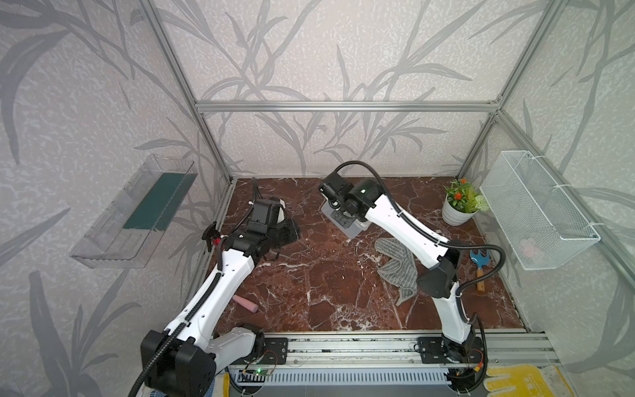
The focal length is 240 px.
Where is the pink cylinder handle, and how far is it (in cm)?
(247, 304), 82.7 cm
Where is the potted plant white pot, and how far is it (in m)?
(465, 197), 0.943 m
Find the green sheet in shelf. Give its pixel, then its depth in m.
(160, 208), 0.638 m
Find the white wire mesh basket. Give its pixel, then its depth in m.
(550, 236), 0.617 m
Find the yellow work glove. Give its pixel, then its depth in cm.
(522, 376), 70.6 cm
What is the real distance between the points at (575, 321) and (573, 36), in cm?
80.6
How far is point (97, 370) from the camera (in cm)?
58.6
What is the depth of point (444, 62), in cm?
85.8
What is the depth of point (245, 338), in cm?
60.7
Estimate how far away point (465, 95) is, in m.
0.95
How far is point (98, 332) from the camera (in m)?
0.59
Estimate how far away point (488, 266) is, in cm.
93.1
